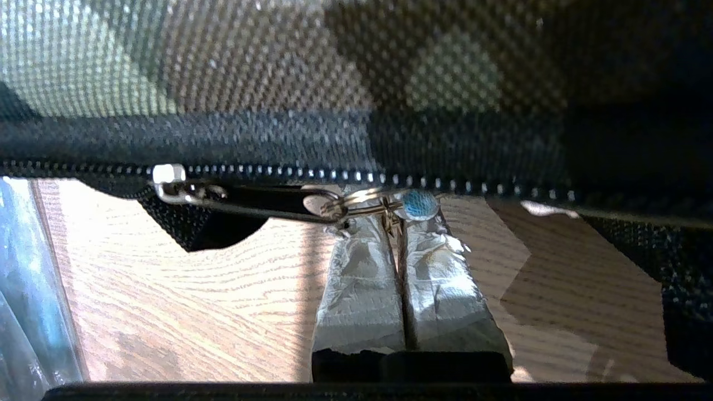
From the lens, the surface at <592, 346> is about 17 cm away.
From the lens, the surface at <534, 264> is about 17 cm away.
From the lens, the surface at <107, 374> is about 39 cm away.
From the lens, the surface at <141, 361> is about 35 cm away.
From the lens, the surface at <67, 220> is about 36 cm away.
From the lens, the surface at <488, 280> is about 18 cm away.
